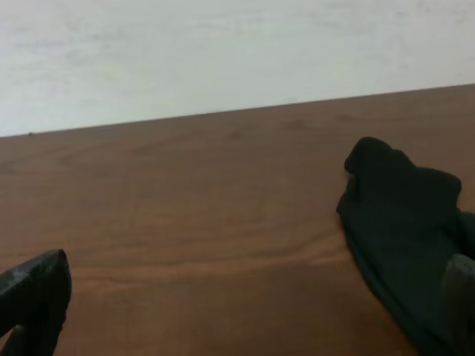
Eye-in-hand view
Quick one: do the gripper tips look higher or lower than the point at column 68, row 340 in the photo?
higher
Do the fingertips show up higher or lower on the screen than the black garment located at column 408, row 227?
lower
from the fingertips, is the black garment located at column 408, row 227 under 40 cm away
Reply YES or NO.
YES
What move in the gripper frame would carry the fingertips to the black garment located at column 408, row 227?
right: 12.3 cm; down: 11.8 cm; forward: 18.2 cm
